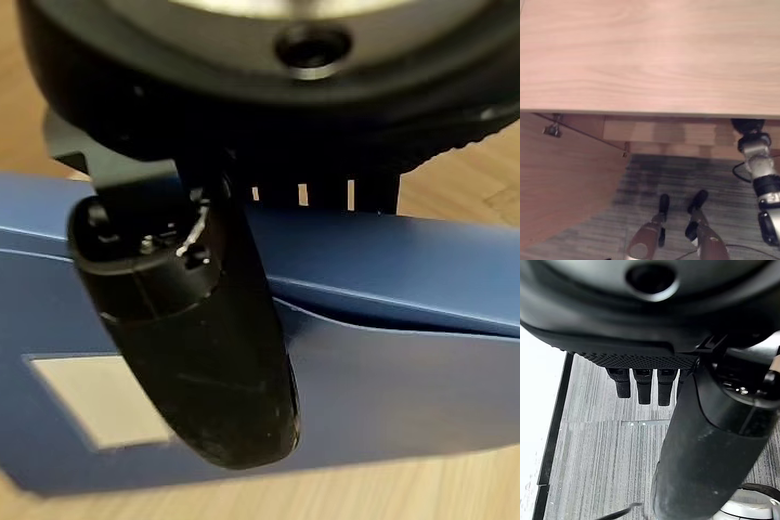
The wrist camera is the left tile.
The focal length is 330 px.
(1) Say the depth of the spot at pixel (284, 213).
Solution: It's 9.4 centimetres away.
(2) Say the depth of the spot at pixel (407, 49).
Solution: It's 4.5 centimetres away.
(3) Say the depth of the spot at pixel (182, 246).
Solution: It's 5.7 centimetres away.
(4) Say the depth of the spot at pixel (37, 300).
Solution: It's 11.3 centimetres away.
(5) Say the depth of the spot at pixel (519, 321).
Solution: It's 7.2 centimetres away.
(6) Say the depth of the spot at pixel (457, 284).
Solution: It's 7.8 centimetres away.
